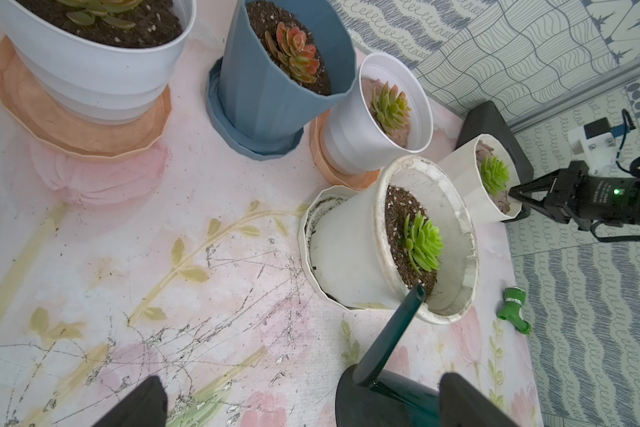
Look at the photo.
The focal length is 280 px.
How far in the gripper's pointing direction does the small white pot at (360, 148) lie beyond the fingertips? Use inches.

11.9 inches

What movement along the gripper's own three axes takes its tips to the blue pot at (270, 106)? Use inches.

1.3 inches left, 2.4 inches up, 9.8 inches forward

How much up-down offset separates the small white pot at (360, 148) from the TCP's approach line in the tool frame? Use inches.

0.4 inches up

